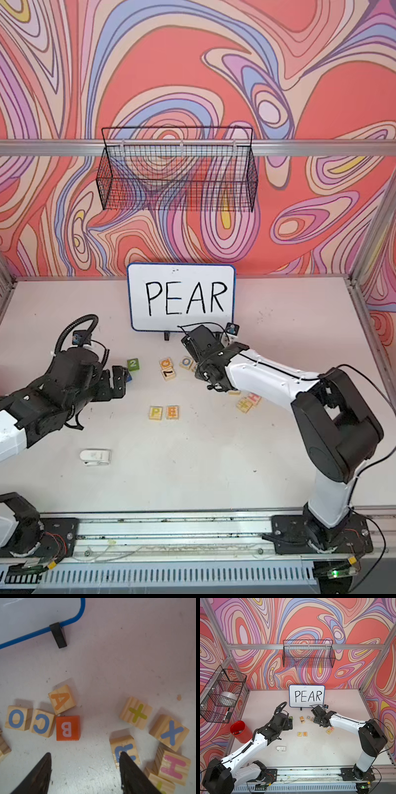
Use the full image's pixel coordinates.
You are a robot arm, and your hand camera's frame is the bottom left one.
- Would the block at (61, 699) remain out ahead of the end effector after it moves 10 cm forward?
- no
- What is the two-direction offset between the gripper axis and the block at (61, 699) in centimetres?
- left 3.7 cm and up 1.6 cm
